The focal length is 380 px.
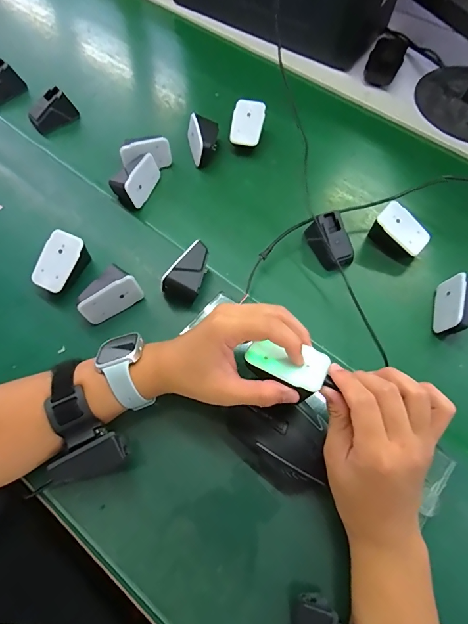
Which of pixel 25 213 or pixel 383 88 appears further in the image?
pixel 383 88

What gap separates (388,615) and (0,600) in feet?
1.316

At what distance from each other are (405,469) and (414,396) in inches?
2.11

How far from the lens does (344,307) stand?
1.500 feet

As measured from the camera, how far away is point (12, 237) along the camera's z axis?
1.621 feet

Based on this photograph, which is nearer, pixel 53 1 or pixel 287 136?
pixel 287 136

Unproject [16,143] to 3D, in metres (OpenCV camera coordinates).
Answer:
(-0.324, -0.251, 0.559)

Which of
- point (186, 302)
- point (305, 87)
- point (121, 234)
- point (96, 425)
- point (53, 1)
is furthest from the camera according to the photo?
point (53, 1)

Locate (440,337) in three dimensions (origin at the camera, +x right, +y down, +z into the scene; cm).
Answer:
(23.9, 2.9, 43.5)

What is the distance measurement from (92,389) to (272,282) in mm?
254

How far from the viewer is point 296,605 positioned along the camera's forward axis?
30.7cm

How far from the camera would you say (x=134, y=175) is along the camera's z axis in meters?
0.485

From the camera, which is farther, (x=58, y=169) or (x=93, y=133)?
(x=93, y=133)

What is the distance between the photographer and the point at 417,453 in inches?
10.80

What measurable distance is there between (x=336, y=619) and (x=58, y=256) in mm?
437

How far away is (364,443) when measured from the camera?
0.902 feet

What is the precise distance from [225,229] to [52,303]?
247 millimetres

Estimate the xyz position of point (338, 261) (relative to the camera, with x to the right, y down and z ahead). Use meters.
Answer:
(0.129, -0.063, 0.464)

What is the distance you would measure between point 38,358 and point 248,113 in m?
0.434

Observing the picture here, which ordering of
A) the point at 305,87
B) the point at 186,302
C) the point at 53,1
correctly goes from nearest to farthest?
the point at 186,302, the point at 305,87, the point at 53,1

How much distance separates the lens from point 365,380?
0.983 feet

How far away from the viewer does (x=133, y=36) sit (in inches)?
30.69

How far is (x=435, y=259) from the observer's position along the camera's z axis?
49.4cm
